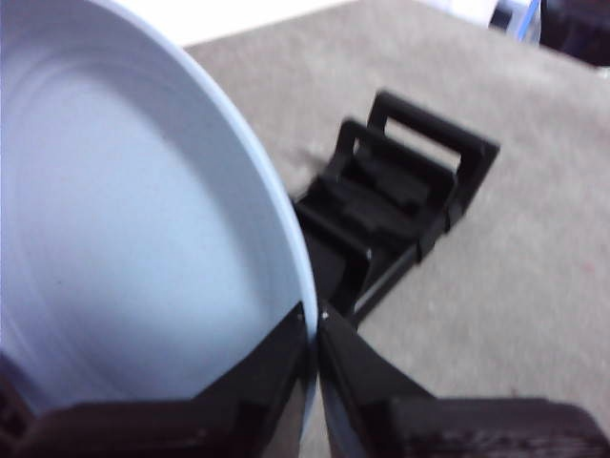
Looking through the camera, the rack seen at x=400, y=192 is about 388 mm away.
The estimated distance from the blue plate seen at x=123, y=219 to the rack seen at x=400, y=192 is 278 mm.
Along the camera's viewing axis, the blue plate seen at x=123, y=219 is 153 mm out.
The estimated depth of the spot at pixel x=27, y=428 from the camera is 178 mm.
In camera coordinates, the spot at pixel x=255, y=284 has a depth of 144 mm.
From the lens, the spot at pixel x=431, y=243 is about 369 mm away.
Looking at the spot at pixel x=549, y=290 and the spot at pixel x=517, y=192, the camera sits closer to the spot at pixel x=549, y=290.
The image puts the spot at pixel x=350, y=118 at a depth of 370 mm.
